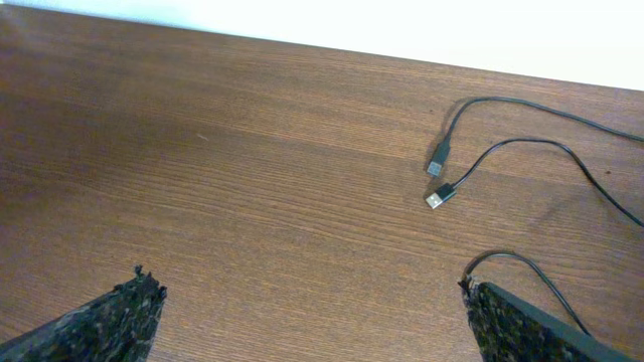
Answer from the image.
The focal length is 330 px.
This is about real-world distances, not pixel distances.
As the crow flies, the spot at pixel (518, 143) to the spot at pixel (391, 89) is 15.8 cm.
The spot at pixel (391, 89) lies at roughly 40.3 cm from the camera.
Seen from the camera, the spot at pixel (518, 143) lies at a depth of 36.9 cm.
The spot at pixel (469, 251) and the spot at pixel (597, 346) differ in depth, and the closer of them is the spot at pixel (597, 346).
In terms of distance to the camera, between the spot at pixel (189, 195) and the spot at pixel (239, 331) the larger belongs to the spot at pixel (189, 195).
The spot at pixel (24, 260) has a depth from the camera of 32.2 cm.
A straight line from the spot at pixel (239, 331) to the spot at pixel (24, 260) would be 23.1 cm long.
